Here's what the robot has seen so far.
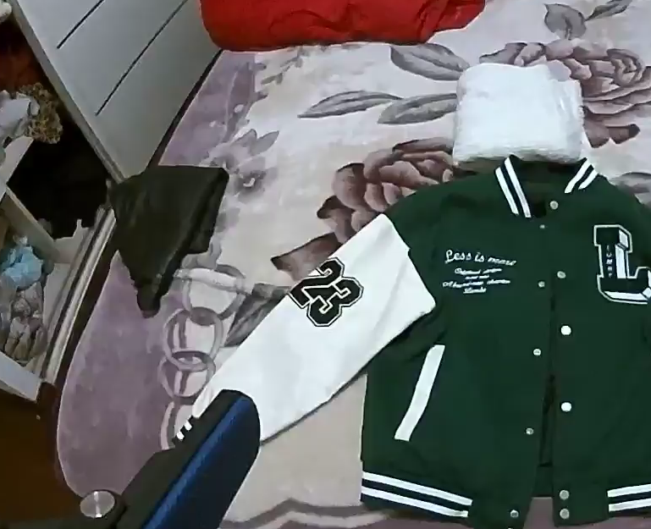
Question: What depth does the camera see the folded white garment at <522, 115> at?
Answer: 846 mm.

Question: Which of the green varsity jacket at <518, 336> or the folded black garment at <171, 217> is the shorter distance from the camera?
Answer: The green varsity jacket.

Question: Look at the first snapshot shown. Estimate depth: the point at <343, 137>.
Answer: 1036 mm.

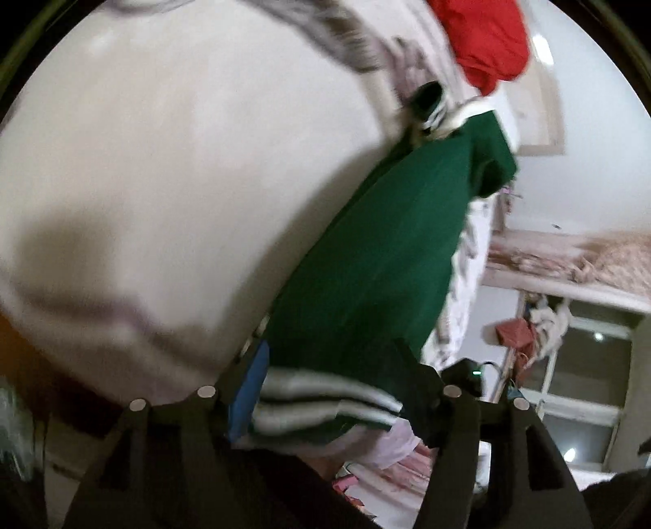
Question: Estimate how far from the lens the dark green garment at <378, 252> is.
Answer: 155 mm.

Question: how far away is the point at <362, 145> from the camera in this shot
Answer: 222 mm.

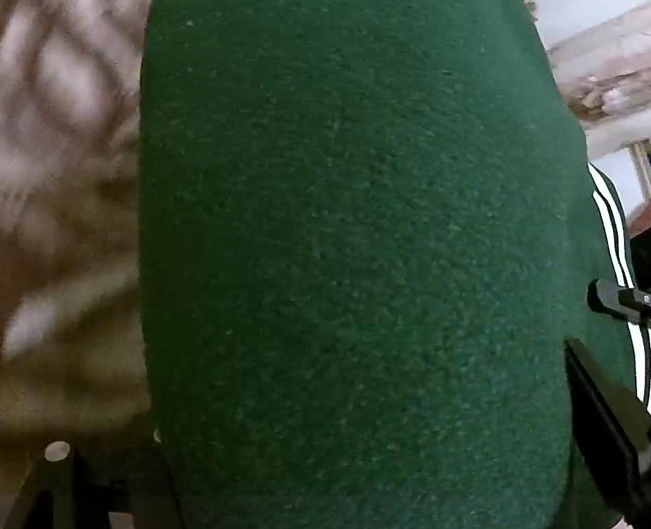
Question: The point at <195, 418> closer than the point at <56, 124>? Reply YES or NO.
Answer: YES.

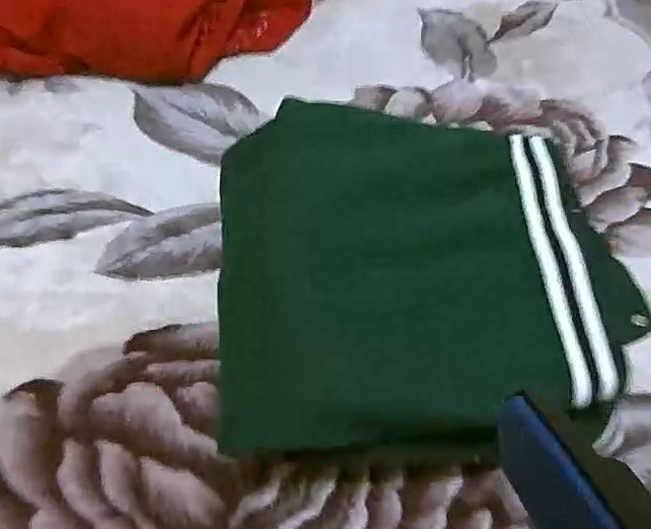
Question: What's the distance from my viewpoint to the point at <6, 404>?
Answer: 472 mm.

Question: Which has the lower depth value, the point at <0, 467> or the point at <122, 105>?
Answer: The point at <0, 467>.

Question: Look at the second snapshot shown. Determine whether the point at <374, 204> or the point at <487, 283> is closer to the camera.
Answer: The point at <374, 204>.

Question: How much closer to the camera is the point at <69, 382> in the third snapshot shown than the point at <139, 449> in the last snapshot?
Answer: 278 mm.

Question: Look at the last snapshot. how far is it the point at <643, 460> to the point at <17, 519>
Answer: 519 mm.

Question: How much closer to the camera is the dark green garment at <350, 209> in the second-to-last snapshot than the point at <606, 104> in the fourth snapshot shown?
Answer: 696 mm.

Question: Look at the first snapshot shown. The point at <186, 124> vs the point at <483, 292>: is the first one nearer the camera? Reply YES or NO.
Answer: NO.

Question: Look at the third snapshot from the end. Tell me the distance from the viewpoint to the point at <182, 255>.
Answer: 129 mm.

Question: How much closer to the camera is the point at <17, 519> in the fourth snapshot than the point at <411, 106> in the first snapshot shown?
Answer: 627 mm.

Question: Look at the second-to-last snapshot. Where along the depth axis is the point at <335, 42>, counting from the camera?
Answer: 89 mm.

